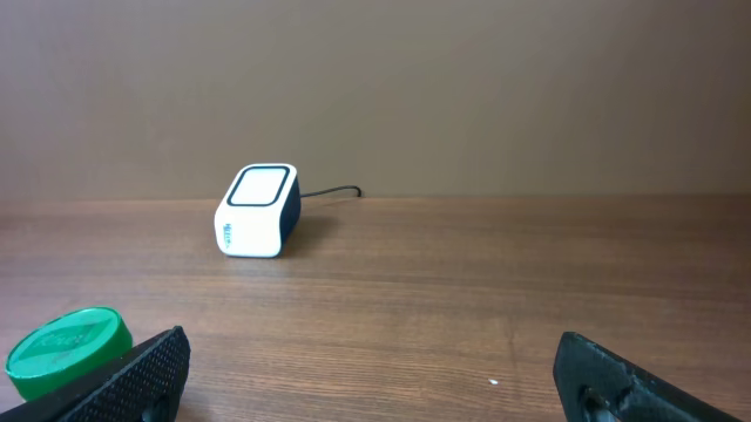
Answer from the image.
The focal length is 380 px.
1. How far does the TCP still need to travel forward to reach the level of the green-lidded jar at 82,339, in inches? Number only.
4.7
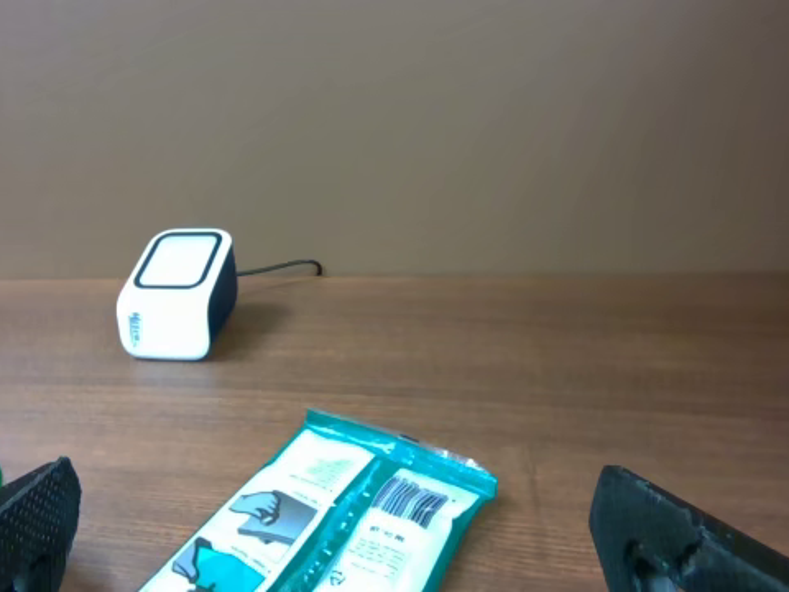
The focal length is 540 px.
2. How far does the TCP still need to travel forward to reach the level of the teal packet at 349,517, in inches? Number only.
5.7
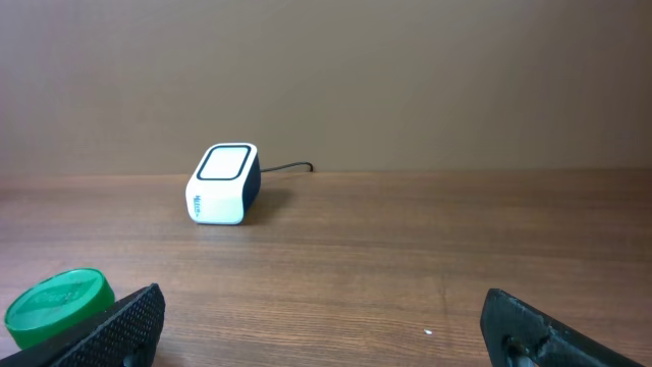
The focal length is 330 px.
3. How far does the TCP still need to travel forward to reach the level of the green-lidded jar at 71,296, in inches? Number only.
4.7
